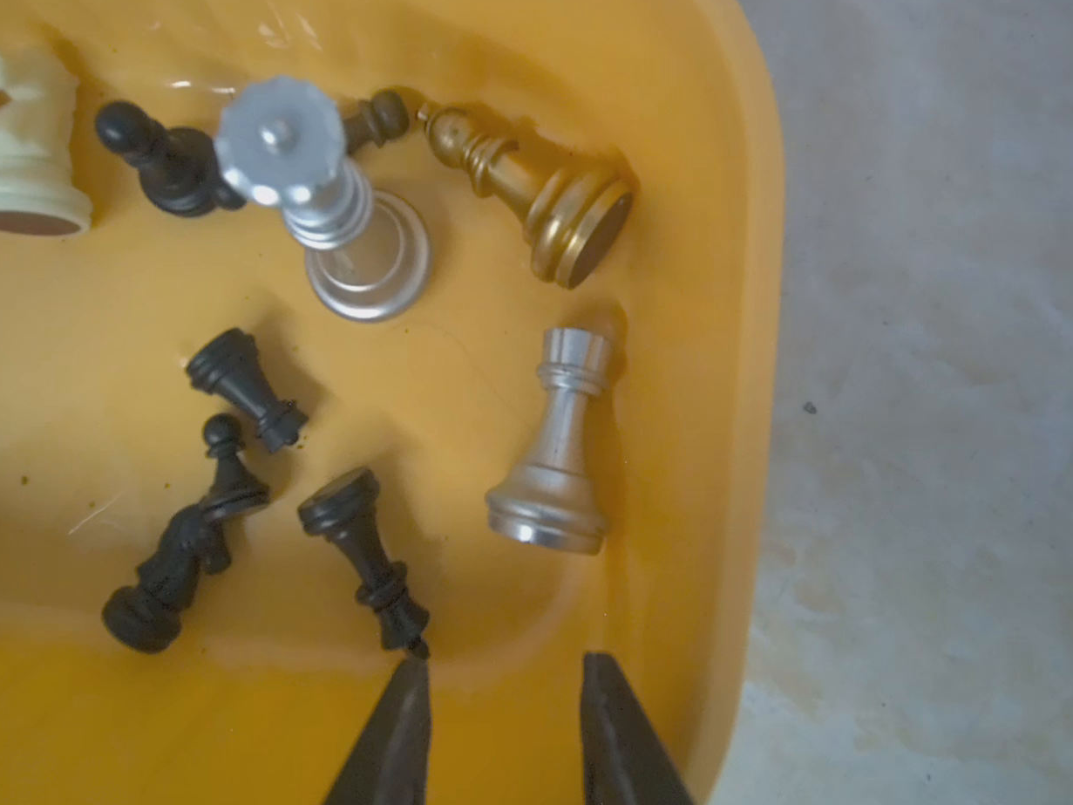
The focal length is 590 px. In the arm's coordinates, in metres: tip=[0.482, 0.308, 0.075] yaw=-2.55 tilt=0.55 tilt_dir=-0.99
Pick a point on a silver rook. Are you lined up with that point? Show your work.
Silver rook: at (555, 451)
Going straight down, the gripper lands at: (511, 558)
Gap right in the picture ~ 0.009 m
Gap up in the picture ~ 0.026 m
Picture right, in the arm's axes = (cos(yaw), sin(yaw)) = (cos(-2.55), sin(-2.55)) = (-0.830, -0.558)
Picture up, in the arm's axes = (-sin(yaw), cos(yaw)) = (0.558, -0.830)
Move = gap right * picture right + gap up * picture up = 0.009 * (-0.830, -0.558) + 0.026 * (0.558, -0.830) = (0.007, -0.027) m
Target = tip + move = (0.482, 0.308) + (0.007, -0.027) = (0.489, 0.281) m
Length of the move = sqrt(0.007**2 + (-0.027)**2) = 0.028 m
Lined up (within 0.02 m)? 0.028 >= 0.02, so no
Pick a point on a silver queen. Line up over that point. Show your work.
Silver queen: at (315, 179)
Going straight down, the gripper lands at: (511, 558)
Gap right in the picture ~ -0.030 m
Gap up in the picture ~ 0.070 m
Picture right, in the arm's axes = (cos(yaw), sin(yaw)) = (cos(-2.55), sin(-2.55)) = (-0.830, -0.558)
Picture up, in the arm's axes = (-sin(yaw), cos(yaw)) = (0.558, -0.830)
Move = gap right * picture right + gap up * picture up = -0.030 * (-0.830, -0.558) + 0.070 * (0.558, -0.830) = (0.064, -0.041) m
Target = tip + move = (0.482, 0.308) + (0.064, -0.041) = (0.546, 0.267) m
Length of the move = sqrt(0.064**2 + (-0.041)**2) = 0.076 m
Lined up before moving (within 0.02 m)? 0.076 >= 0.02, so no
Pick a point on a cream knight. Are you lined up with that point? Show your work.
Cream knight: at (27, 142)
Going straight down, the gripper lands at: (511, 558)
Gap right in the picture ~ -0.115 m
Gap up in the picture ~ 0.094 m
Picture right, in the arm's axes = (cos(yaw), sin(yaw)) = (cos(-2.55), sin(-2.55)) = (-0.830, -0.558)
Picture up, in the arm's axes = (-sin(yaw), cos(yaw)) = (0.558, -0.830)
Move = gap right * picture right + gap up * picture up = -0.115 * (-0.830, -0.558) + 0.094 * (0.558, -0.830) = (0.148, -0.014) m
Target = tip + move = (0.482, 0.308) + (0.148, -0.014) = (0.630, 0.294) m
Length of the move = sqrt(0.148**2 + (-0.014)**2) = 0.149 m
Lined up (within 0.02 m)? 0.149 >= 0.02, so no
